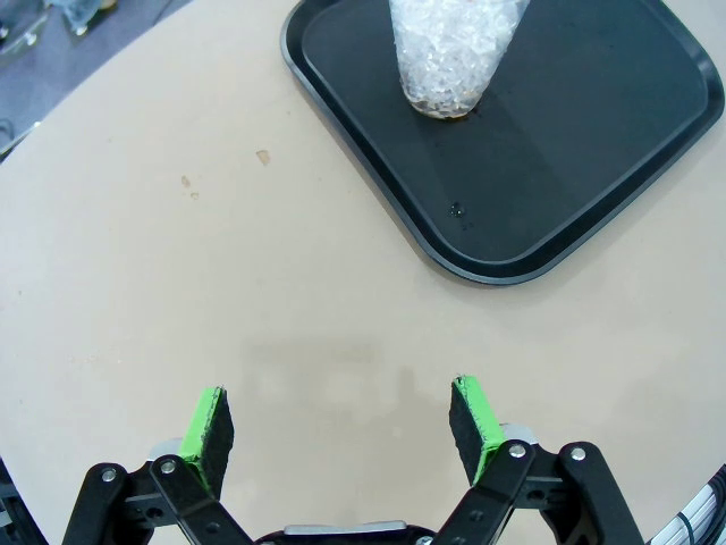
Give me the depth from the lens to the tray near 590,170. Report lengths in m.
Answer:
Approx. 0.240 m.
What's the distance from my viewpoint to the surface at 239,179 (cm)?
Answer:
Approx. 26.6 cm.
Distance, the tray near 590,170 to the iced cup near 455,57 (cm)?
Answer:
Approx. 13.0 cm.
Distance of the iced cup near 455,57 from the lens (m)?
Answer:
Approx. 0.179 m.
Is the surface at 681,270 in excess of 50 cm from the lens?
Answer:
No.
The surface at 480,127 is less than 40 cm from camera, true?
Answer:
Yes.
